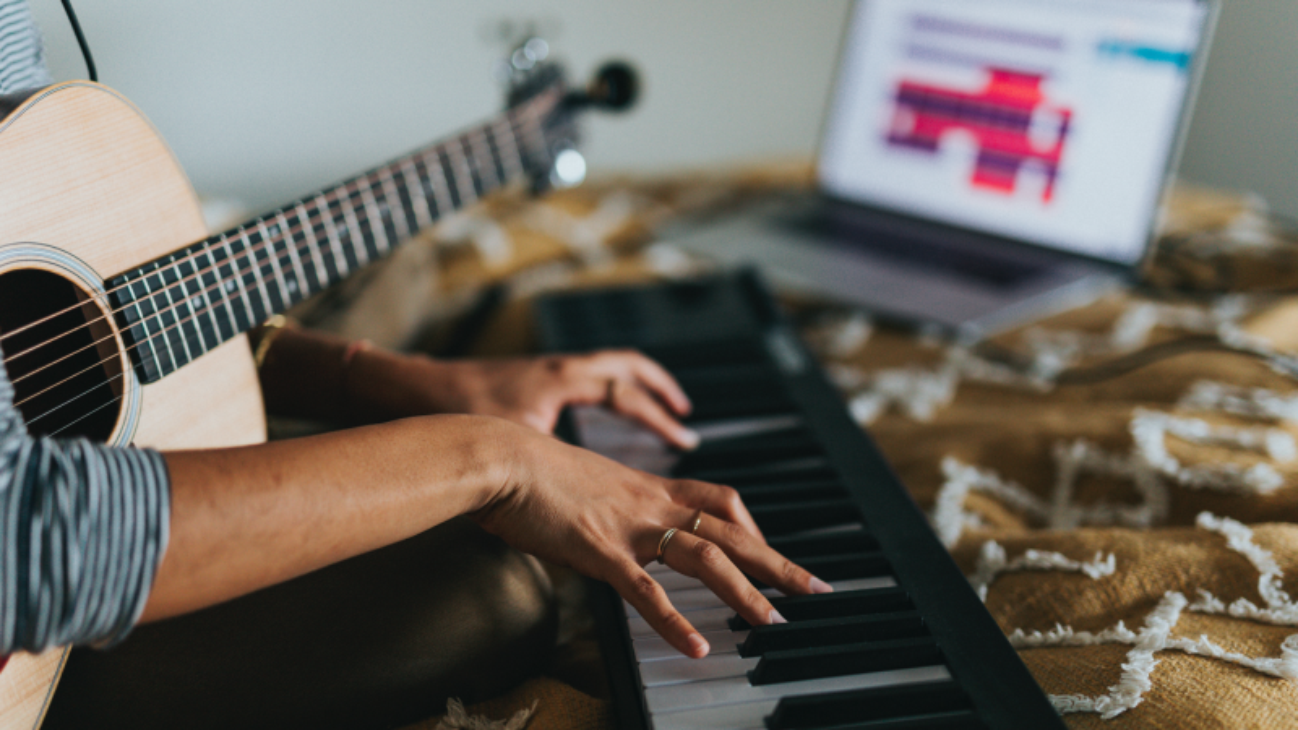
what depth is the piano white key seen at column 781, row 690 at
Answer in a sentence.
The distance between the lens and the piano white key seen at column 781, row 690 is 441 mm.

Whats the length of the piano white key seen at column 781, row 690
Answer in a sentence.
The longest visible dimension of the piano white key seen at column 781, row 690 is 131 mm.

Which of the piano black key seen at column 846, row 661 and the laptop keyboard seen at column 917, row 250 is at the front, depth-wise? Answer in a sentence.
Between the piano black key seen at column 846, row 661 and the laptop keyboard seen at column 917, row 250, the lens is nearest to the piano black key.

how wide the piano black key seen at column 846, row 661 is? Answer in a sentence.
Width-wise, the piano black key seen at column 846, row 661 comes in at 13 mm.

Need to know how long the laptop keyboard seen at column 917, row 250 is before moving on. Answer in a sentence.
In the real world, the longest dimension of the laptop keyboard seen at column 917, row 250 is about 248 mm.

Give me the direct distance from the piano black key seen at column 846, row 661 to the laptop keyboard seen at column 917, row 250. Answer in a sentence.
The 3D distance between the piano black key seen at column 846, row 661 and the laptop keyboard seen at column 917, row 250 comes to 611 mm.

